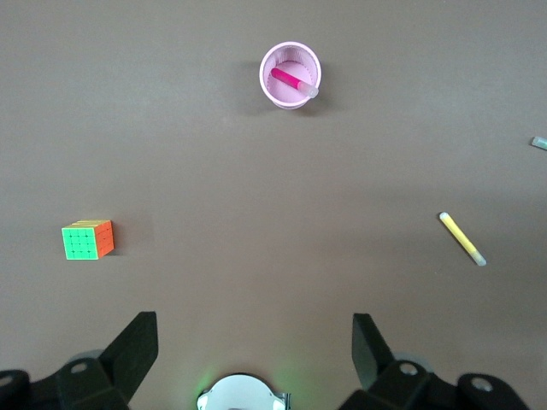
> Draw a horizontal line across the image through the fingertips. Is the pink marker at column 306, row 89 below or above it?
above
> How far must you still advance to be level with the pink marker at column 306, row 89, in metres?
around 0.335 m
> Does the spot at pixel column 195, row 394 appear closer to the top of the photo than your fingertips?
no
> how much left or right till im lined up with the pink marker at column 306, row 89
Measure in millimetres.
54 mm right
